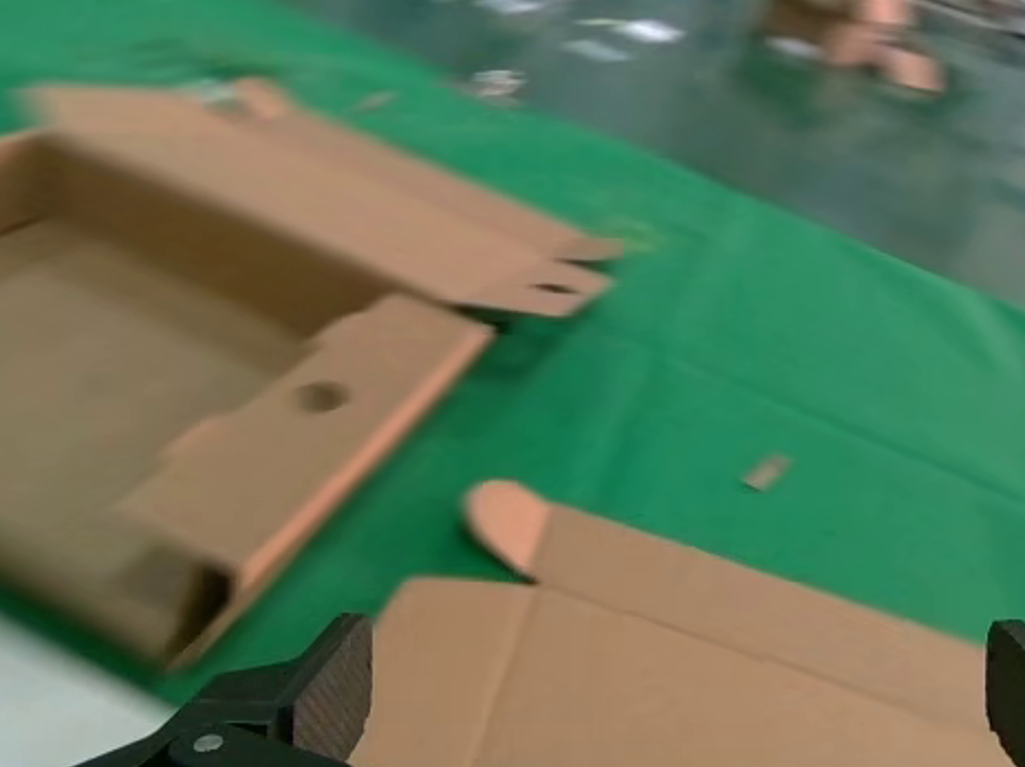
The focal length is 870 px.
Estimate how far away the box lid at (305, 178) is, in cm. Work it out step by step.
Actual span ≈ 32.0 cm
Opposite edges: (88, 88), (591, 297)
Span in pixels = √((591 − 88)² + (297 − 88)²) = 545 px
Depth = focal length × actual span / span in pixels = 870 × 32.0 / 545 = 51.1 cm
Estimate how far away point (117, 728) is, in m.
0.251
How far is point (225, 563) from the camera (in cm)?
25.4
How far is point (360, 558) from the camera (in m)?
0.339
